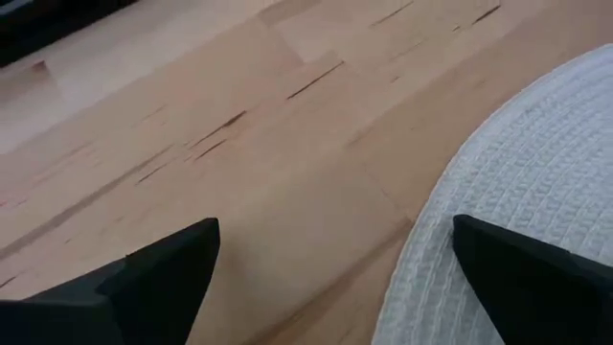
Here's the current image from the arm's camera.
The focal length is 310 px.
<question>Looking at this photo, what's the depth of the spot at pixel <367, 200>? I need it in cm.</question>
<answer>12.1 centimetres</answer>
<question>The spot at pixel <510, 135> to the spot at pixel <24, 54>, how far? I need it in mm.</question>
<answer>239 millimetres</answer>
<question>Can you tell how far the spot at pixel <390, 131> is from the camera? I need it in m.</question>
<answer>0.132 metres</answer>
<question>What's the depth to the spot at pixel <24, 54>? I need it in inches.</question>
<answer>6.3 inches</answer>
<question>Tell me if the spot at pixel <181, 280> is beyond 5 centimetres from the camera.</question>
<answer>Yes</answer>
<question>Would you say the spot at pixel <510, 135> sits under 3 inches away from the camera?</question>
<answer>No</answer>
